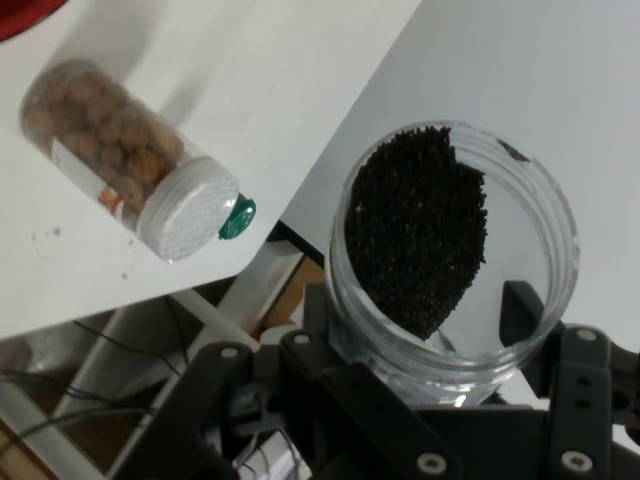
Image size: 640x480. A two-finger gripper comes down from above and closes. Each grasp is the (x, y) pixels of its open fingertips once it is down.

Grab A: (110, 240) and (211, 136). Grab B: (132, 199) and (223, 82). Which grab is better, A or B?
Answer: A

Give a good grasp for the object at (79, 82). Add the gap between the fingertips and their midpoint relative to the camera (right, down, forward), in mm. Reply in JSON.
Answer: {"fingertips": [[115, 244], [212, 135]], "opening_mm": 87, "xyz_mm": [-93, -30, 362]}

